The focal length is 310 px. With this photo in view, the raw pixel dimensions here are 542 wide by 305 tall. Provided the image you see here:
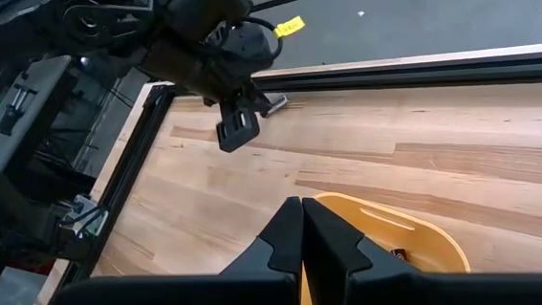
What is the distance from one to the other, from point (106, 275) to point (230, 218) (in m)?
0.314

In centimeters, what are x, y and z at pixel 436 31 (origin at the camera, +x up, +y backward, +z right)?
(54.0, -136.9, 73.6)

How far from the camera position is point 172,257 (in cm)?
48.9

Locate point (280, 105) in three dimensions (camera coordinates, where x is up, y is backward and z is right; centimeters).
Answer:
(7.2, -47.8, 1.5)

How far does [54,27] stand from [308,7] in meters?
1.978

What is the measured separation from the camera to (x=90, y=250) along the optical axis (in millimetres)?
613

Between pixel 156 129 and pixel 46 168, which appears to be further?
pixel 46 168

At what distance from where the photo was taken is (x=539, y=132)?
0.266 metres

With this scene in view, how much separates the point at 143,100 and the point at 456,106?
0.685 meters

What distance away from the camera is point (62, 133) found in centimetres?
328.3

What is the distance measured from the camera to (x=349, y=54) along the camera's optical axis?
162.2 cm

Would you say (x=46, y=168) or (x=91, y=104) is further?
(x=91, y=104)

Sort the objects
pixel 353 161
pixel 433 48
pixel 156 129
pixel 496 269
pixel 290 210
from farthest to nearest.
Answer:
pixel 433 48 → pixel 156 129 → pixel 353 161 → pixel 496 269 → pixel 290 210

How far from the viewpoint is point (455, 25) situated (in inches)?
52.04

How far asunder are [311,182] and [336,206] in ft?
0.363

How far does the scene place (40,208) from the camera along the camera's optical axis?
540 millimetres

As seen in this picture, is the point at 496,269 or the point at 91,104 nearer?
the point at 496,269

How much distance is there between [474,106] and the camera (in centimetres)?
30.8

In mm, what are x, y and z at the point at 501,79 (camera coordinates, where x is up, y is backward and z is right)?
(71, -300, 227)

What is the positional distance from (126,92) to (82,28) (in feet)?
10.715

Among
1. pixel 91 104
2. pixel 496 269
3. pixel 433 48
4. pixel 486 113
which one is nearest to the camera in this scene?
pixel 496 269

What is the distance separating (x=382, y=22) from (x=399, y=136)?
1459 mm

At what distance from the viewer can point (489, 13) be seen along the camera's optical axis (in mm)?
1253
